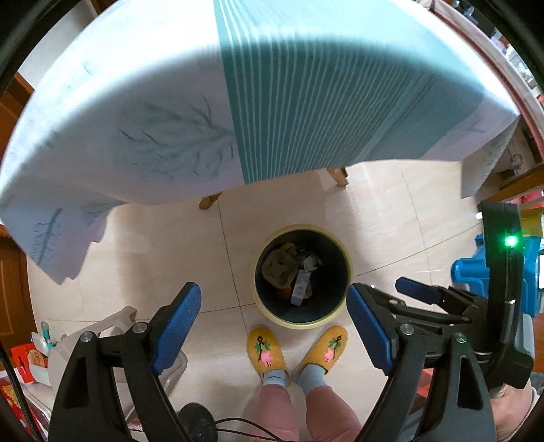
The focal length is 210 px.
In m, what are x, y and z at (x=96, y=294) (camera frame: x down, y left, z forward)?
(0.282, 0.762, 0.644)

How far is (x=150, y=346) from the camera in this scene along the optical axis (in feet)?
0.195

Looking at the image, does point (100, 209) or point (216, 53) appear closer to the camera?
point (216, 53)

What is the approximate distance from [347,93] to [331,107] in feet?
0.049

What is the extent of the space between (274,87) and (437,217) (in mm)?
981

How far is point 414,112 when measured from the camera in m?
0.118

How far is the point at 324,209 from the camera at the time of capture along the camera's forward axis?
71.5cm

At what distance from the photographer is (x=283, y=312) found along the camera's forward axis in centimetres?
50.7

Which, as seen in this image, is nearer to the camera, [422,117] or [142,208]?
[422,117]

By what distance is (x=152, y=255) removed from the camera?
681 millimetres

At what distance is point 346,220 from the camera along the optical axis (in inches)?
27.96

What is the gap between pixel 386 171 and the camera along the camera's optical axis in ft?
2.451

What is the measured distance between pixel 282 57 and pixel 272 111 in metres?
0.036

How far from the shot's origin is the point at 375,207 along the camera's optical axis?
0.720 meters

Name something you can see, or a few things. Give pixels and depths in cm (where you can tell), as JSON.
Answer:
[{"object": "white stool", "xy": [112, 327]}, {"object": "white carton", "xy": [299, 288], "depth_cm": 59.5}]

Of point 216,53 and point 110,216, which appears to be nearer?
point 216,53

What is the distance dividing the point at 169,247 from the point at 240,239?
0.865 feet

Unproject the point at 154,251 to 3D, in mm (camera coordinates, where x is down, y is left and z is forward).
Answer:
(79, 428, 684)
